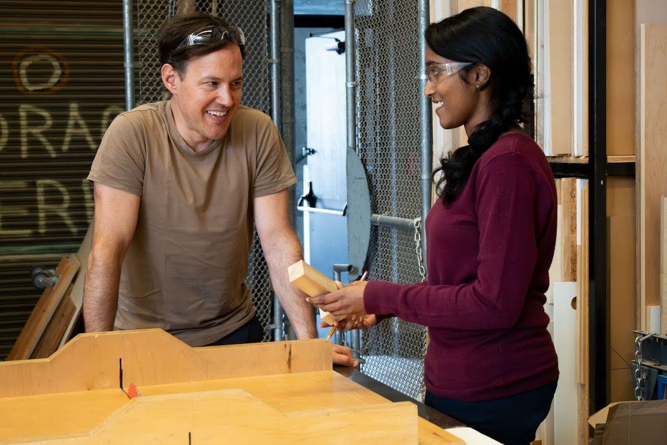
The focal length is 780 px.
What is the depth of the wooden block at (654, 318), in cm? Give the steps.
Edge pixels: (653, 305), (653, 333)
Physical size ~ 14.1 cm
Apparent size = 333 - 305 = 28 px
Distance = focal length * physical size / apparent size = 780 * 14.1 / 28 = 392.8 cm
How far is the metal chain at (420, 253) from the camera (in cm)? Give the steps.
Edge pixels: (416, 218), (423, 281)
Physical size ~ 35.7 cm
Apparent size = sqrt((423 - 416)**2 + (281 - 218)**2) = 63 px
Distance = focal length * physical size / apparent size = 780 * 35.7 / 63 = 442.0 cm
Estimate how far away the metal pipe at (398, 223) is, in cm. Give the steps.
Edge pixels: (370, 220), (418, 225)
Physical size ~ 29.2 cm
Apparent size = sqrt((418 - 370)**2 + (225 - 220)**2) = 48 px
Distance = focal length * physical size / apparent size = 780 * 29.2 / 48 = 474.5 cm
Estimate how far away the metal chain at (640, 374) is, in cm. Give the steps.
Edge pixels: (648, 332), (635, 399)
Physical size ~ 33.6 cm
Apparent size = sqrt((648 - 635)**2 + (399 - 332)**2) = 68 px
Distance = focal length * physical size / apparent size = 780 * 33.6 / 68 = 385.4 cm
